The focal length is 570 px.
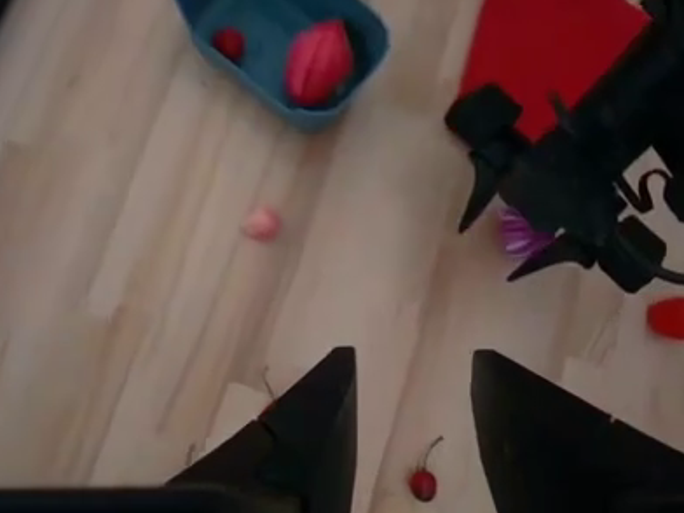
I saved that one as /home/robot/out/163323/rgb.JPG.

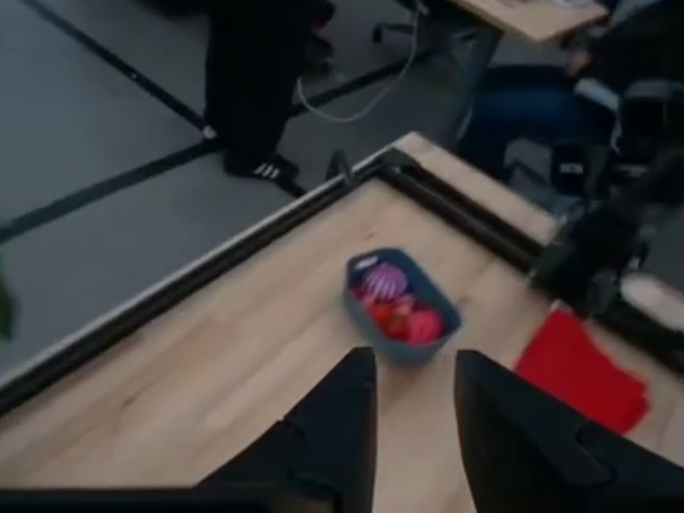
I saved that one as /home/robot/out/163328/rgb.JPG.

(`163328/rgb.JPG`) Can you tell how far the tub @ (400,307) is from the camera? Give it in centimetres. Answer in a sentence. That's 72.0 centimetres.
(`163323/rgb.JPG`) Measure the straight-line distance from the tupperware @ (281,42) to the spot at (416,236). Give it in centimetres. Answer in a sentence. I'd say 20.0 centimetres.
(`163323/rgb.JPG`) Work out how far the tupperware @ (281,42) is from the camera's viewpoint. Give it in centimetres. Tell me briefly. Close to 49.0 centimetres.
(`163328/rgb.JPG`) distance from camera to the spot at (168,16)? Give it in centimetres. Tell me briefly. About 287.0 centimetres.
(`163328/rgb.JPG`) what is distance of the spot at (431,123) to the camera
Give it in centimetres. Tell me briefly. Somewhere near 285.4 centimetres.
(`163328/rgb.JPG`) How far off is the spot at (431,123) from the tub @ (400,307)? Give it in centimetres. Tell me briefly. About 228.8 centimetres, straight-line.
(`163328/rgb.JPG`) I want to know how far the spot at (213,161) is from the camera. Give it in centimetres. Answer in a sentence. Its depth is about 224.6 centimetres.
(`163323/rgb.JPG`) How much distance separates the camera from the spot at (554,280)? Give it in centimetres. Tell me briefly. Roughly 50.4 centimetres from the viewpoint.
